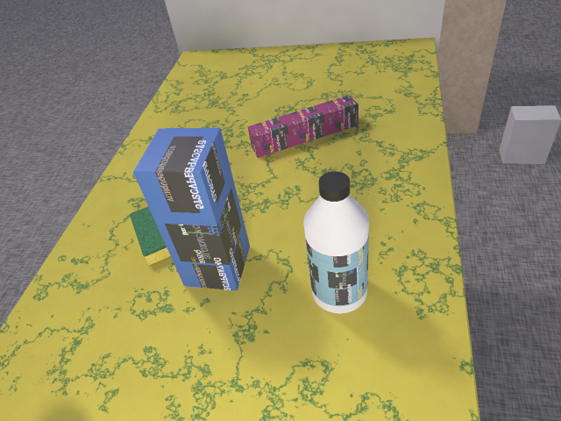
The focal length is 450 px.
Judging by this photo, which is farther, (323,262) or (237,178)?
(237,178)

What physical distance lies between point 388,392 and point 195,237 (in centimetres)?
26.3

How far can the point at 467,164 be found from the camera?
2.015 meters

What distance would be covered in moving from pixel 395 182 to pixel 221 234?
1.006 ft

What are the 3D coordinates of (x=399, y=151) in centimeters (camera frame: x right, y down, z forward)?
(19.0, -9.5, 74.3)

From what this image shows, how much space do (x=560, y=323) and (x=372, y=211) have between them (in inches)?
44.90

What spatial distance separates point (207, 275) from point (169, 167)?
173 mm

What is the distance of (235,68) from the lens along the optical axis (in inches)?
39.85

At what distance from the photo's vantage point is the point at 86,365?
53.2cm

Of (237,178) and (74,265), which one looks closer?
(74,265)

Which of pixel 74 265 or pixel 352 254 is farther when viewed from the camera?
pixel 74 265

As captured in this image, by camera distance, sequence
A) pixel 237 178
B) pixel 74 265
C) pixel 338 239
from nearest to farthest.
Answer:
pixel 338 239 → pixel 74 265 → pixel 237 178

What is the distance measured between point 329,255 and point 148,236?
289mm

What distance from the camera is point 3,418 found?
495mm

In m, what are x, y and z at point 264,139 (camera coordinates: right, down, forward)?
(-0.027, -0.118, 0.754)

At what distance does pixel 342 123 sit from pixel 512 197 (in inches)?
52.52

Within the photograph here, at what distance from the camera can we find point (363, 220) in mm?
466

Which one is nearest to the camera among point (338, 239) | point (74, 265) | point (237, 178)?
point (338, 239)

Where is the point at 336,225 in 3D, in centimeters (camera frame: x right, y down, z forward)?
(5.5, 1.5, 45.3)

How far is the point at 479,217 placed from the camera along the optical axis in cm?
179.6

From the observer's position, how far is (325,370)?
498 mm

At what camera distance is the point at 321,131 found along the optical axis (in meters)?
0.784

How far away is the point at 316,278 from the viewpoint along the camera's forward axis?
1.692 ft
